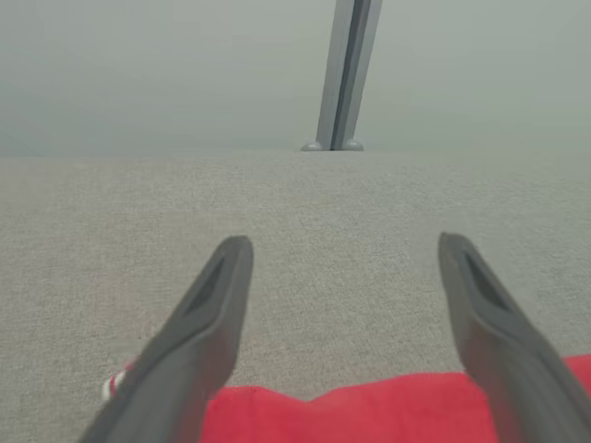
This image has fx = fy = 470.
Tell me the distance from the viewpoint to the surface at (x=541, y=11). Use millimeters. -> It's 724 mm away.
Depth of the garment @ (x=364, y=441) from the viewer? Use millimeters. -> 173 mm from the camera.
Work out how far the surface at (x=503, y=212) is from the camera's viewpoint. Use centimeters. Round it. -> That's 37 cm.
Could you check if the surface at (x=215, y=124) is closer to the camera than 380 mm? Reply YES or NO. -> NO
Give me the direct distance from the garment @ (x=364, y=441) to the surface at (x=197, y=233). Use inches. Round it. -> Approximately 7 in.
